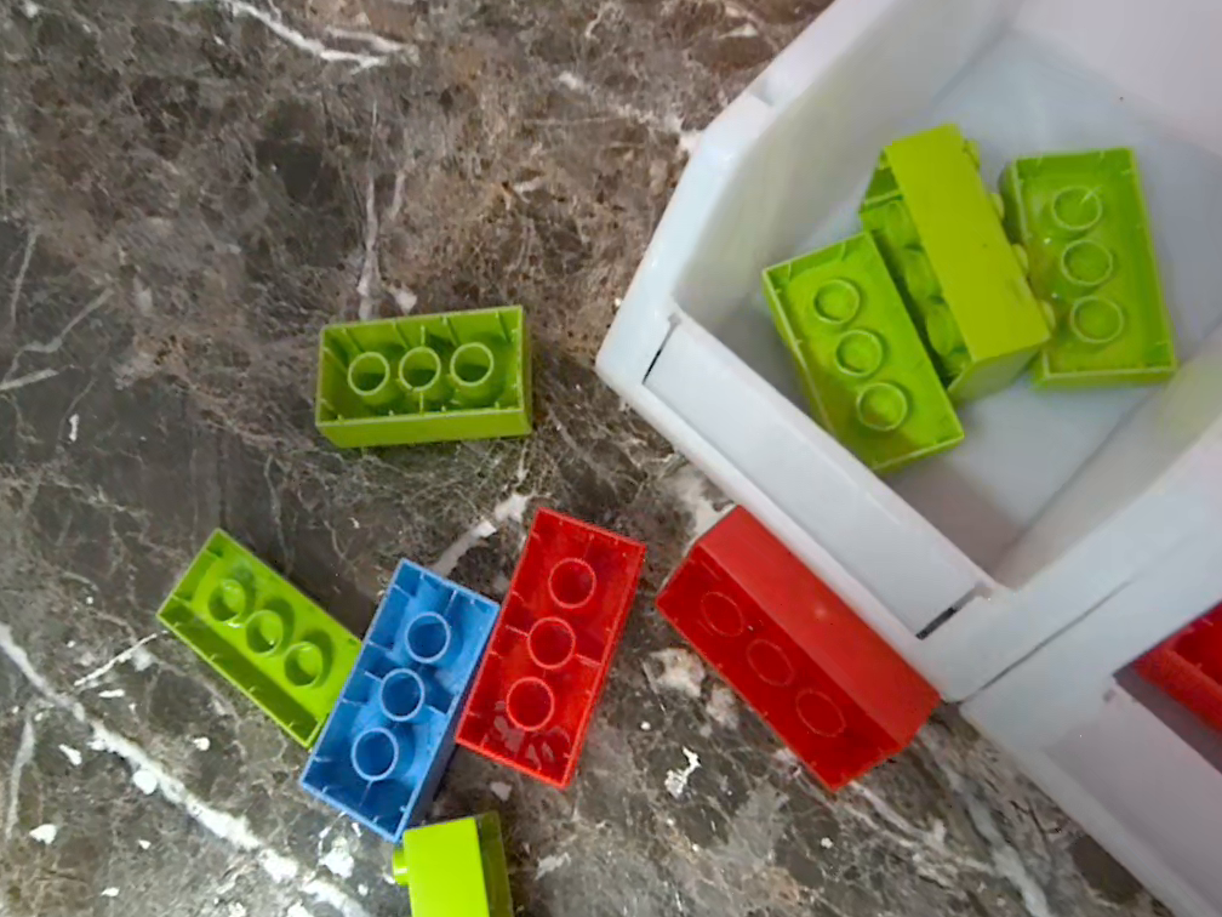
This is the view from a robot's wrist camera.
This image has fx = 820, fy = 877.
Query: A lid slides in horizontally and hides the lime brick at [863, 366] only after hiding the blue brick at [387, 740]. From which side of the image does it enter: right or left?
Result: left
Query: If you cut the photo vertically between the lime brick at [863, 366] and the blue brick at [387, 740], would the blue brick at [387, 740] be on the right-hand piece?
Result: no
